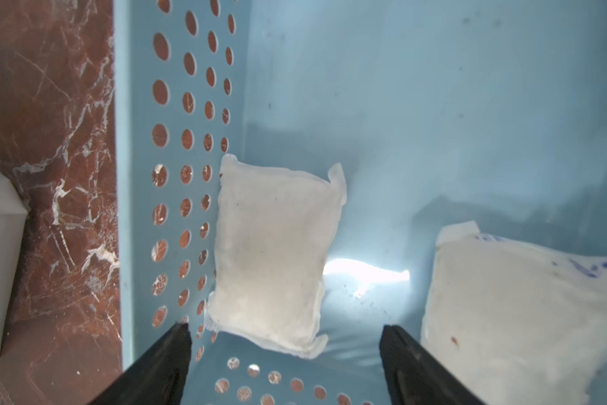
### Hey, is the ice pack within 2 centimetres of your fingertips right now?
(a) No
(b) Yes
(a) No

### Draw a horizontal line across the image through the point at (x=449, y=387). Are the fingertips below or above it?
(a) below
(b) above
(b) above

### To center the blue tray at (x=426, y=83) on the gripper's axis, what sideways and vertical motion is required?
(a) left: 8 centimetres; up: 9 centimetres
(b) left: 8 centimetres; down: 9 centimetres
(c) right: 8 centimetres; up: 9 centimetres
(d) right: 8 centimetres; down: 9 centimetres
(c) right: 8 centimetres; up: 9 centimetres

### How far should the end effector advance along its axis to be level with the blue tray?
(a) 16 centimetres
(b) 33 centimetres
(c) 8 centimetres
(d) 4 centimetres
(c) 8 centimetres

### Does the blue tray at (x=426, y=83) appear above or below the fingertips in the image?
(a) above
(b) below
(a) above

